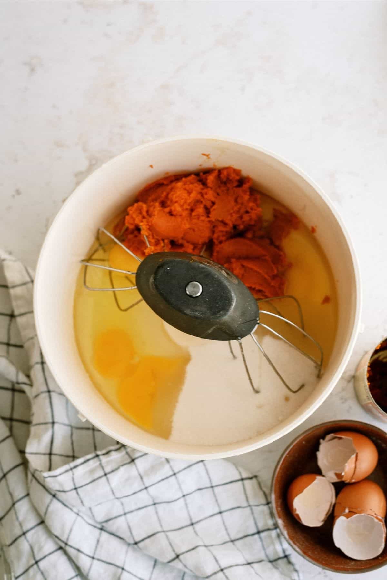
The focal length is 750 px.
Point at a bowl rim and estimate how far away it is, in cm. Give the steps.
Position in the image: (334, 375)
Opposite edges: (124, 152), (279, 438)
Apparent size = sqrt((279 - 124)**2 + (438 - 152)**2) = 325 px
Physical size ~ 24.9 cm
Distance = focal length * physical size / apparent size = 750 * 24.9 / 325 = 57.5 cm
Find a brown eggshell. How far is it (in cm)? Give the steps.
Position in the image: (361, 457)
Opposite edges: (359, 433), (360, 480)
Apparent size = sqrt((360 - 359)**2 + (480 - 433)**2) = 47 px
Physical size ~ 3.9 cm
Distance = focal length * physical size / apparent size = 750 * 3.9 / 47 = 62.2 cm
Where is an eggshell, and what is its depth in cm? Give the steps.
Position in the image: (346, 456)
Opposite edges: (317, 456), (377, 456)
Apparent size = 377 - 317 = 60 px
Physical size ~ 5.1 cm
Distance = focal length * physical size / apparent size = 750 * 5.1 / 60 = 63.7 cm
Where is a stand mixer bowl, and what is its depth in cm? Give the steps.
Position in the image: (113, 202)
Opposite edges: (36, 325), (338, 215)
Apparent size = sqrt((338 - 36)**2 + (325 - 215)**2) = 321 px
Physical size ~ 26.1 cm
Distance = focal length * physical size / apparent size = 750 * 26.1 / 321 = 61.0 cm
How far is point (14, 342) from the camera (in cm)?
71.0
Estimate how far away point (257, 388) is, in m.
0.630
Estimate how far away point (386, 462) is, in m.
0.646
